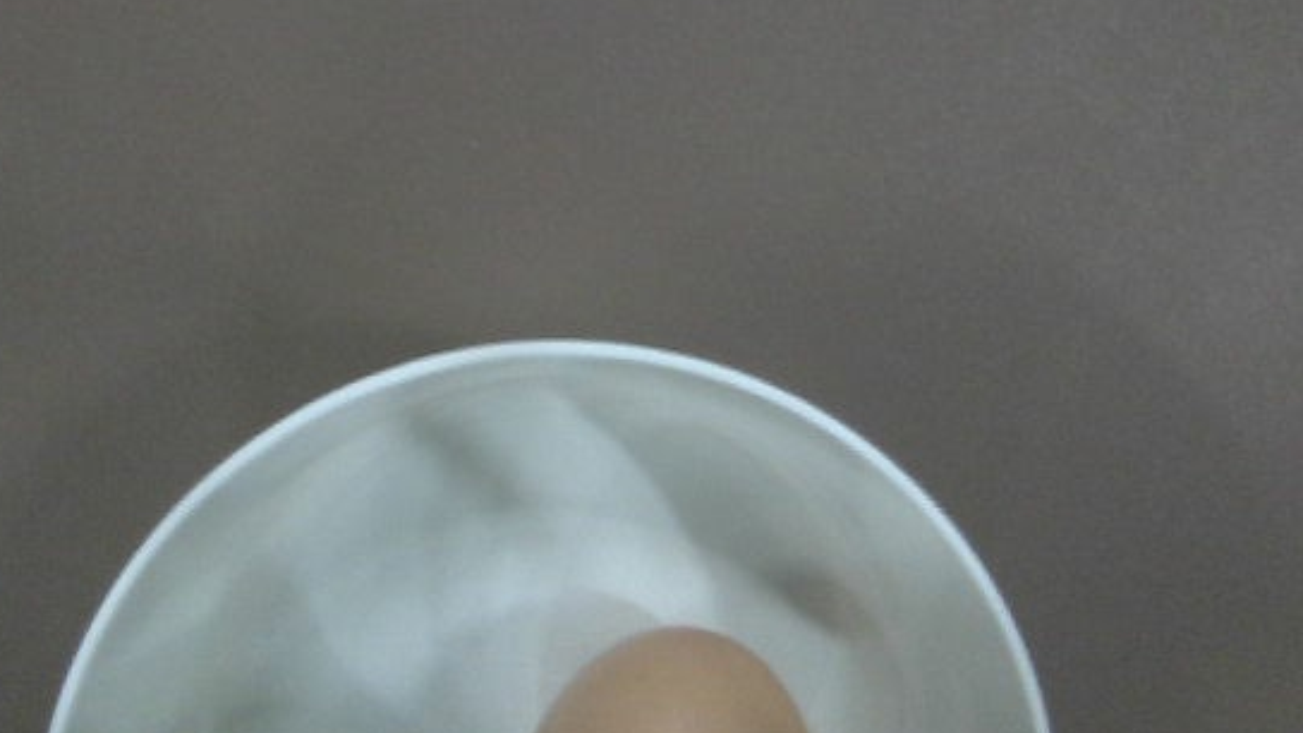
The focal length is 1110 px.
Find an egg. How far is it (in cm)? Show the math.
Location: (679, 707)
Edges: (552, 706), (794, 706)
Apparent size = 794 − 552 = 242 px
Actual size ≈ 3.4 cm
Depth = focal length × actual size ÷ apparent size = 1110 × 3.4 ÷ 242 = 15.6 cm
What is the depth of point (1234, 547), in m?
0.18
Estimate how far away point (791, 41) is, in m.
0.17
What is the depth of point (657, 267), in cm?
17.5
